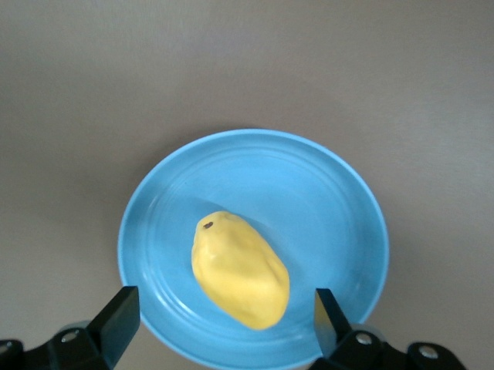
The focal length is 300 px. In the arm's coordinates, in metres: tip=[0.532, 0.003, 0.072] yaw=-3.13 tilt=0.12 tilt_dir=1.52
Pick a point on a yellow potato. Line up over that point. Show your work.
Yellow potato: pixel (239, 271)
Spot straight below the gripper: (231, 277)
Offset right in the picture ≈ 0.006 m
Offset up in the picture ≈ 0.003 m
Picture right, in the arm's axes = (cos(yaw), sin(yaw)) = (cos(-3.13), sin(-3.13)) = (-1.000, -0.012)
Picture up, in the arm's axes = (-sin(yaw), cos(yaw)) = (0.012, -1.000)
Move = offset right · picture right + offset up · picture up = 0.006 · (-1.000, -0.012) + 0.003 · (0.012, -1.000) = (-0.006, -0.003) m
Goal = tip + move = (0.532, 0.003) + (-0.006, -0.003) = (0.526, 0.000) m
Length of the move = √((-0.006)² + (-0.003)²) = 0.007 m
Lined up to begin with (within 0.02 m)? 0.007 < 0.02, so yes
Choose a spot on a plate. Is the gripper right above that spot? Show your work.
Plate: pixel (311, 206)
Spot straight below the gripper: (231, 277)
Offset right in the picture ≈ 0.058 m
Offset up in the picture ≈ 0.029 m
Picture right, in the arm's axes = (cos(yaw), sin(yaw)) = (cos(-3.13), sin(-3.13)) = (-1.000, -0.012)
Picture up, in the arm's axes = (-sin(yaw), cos(yaw)) = (0.012, -1.000)
Move = offset right · picture right + offset up · picture up = 0.058 · (-1.000, -0.012) + 0.029 · (0.012, -1.000) = (-0.058, -0.030) m
Goal = tip + move = (0.532, 0.003) + (-0.058, -0.030) = (0.474, -0.027) m
Length of the move = √((-0.058)² + (-0.030)²) = 0.065 m
Lined up (within 0.02 m)? 0.065 ≥ 0.02, so no
